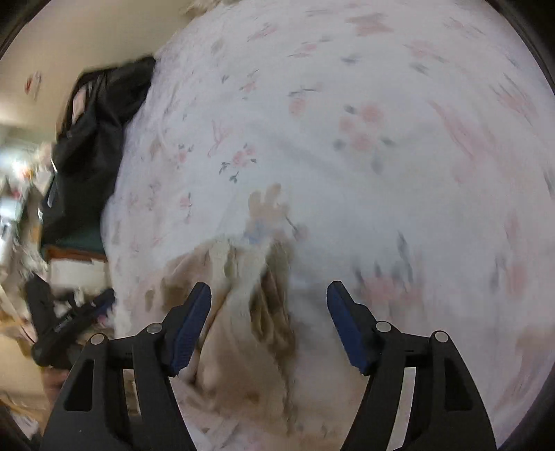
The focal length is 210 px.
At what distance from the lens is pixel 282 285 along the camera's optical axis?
158mm

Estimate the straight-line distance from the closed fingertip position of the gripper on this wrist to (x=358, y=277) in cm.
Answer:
5.9

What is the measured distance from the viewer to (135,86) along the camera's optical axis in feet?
1.972

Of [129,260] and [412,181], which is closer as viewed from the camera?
[412,181]

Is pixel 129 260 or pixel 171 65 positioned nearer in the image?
pixel 129 260

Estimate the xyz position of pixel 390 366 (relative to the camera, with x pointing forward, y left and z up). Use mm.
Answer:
(51, -39, -44)

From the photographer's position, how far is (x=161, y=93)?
18.71 inches

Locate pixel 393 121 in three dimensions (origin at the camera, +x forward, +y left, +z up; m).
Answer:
(0.124, -0.092, 0.081)

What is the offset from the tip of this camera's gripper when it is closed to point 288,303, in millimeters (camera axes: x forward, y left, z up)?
(32, -14, -21)

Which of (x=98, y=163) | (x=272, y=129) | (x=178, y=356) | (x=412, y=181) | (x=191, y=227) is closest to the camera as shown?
(x=178, y=356)

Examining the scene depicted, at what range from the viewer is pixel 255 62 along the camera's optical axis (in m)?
0.231

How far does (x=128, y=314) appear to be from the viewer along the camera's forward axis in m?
0.328

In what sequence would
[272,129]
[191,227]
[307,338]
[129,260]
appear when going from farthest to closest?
[129,260] → [191,227] → [272,129] → [307,338]

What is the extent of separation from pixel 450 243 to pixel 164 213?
0.335 m

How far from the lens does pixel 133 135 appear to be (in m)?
0.525

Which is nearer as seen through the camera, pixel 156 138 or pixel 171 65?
pixel 156 138

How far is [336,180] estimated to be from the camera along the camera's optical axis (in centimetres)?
15.1

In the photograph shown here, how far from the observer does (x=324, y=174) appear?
158 millimetres

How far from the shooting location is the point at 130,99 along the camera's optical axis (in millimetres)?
578

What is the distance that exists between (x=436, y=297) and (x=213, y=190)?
0.231 metres

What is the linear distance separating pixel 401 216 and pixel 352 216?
0.035 metres

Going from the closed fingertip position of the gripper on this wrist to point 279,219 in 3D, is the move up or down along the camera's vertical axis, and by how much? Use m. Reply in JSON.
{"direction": "up", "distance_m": 0.046}

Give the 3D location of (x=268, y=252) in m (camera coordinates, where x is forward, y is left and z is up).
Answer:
(0.160, 0.001, -0.016)

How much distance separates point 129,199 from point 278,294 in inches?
16.35

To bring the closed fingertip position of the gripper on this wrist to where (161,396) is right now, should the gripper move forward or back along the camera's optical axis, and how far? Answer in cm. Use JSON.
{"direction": "back", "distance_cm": 8.8}

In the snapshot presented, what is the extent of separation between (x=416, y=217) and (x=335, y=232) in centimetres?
5.8

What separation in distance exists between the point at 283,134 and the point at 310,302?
0.488 feet
